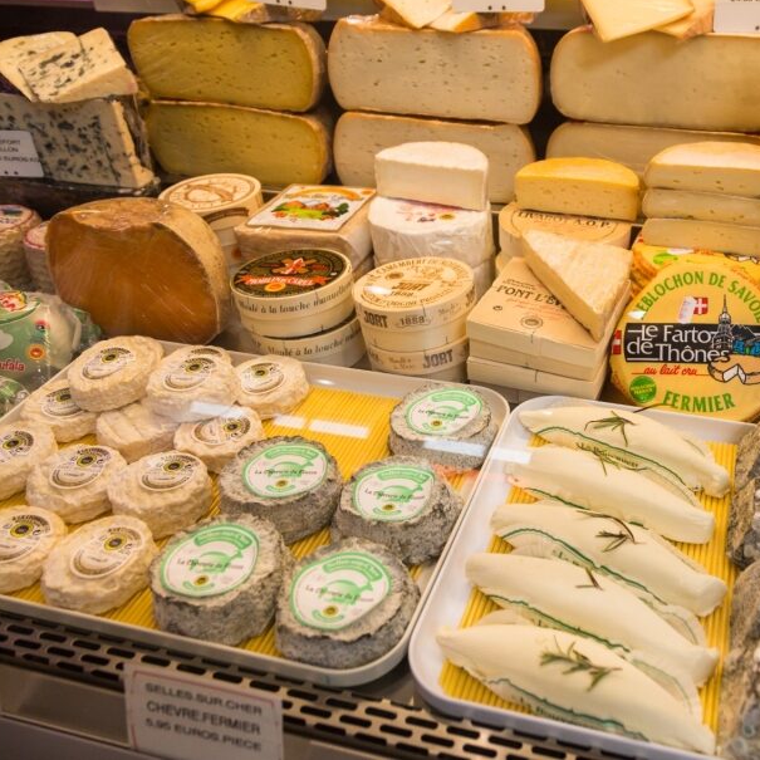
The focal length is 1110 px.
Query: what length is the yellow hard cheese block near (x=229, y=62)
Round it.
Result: 0.19m
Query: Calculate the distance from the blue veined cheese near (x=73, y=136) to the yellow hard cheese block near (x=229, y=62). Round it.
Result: 0.16m
